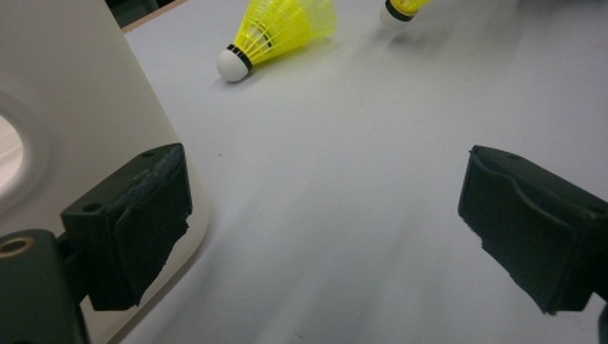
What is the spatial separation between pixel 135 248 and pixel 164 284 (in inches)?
3.60

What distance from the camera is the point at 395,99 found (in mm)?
219

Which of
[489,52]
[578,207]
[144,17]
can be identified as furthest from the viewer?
[144,17]

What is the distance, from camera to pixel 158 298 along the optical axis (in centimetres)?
14.5

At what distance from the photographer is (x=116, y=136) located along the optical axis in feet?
0.362

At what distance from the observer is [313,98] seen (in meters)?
0.237

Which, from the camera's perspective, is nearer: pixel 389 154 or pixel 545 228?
pixel 545 228

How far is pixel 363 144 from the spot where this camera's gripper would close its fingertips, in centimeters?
9.3

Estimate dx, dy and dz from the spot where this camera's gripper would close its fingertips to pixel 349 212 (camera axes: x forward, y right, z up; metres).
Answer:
(0.053, 0.019, -0.026)

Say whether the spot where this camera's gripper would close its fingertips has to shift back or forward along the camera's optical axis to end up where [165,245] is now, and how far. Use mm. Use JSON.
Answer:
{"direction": "back", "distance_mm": 24}

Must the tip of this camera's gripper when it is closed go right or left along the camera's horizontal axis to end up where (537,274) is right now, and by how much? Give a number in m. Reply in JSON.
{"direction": "right", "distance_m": 0.047}

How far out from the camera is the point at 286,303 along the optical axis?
0.135m

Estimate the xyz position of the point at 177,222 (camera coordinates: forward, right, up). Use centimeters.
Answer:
(9.0, -3.7, -1.5)

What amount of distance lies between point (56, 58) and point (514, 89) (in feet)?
0.798

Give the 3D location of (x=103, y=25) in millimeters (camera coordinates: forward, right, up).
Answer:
(100, -65, 48)

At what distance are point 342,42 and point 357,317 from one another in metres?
0.246

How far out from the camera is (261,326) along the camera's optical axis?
0.130 metres

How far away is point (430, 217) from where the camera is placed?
0.152m

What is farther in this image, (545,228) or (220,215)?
(220,215)

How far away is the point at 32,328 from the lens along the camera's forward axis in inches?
1.77

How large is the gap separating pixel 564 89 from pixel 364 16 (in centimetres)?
19.6

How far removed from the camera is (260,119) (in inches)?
9.02

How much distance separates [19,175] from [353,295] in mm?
123

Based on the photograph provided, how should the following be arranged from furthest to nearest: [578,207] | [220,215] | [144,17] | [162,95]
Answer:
[144,17], [162,95], [220,215], [578,207]

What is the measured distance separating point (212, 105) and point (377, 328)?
0.203 m

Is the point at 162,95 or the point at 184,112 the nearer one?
the point at 184,112

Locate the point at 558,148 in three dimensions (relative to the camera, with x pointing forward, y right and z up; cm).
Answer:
(16.8, 13.9, 1.3)
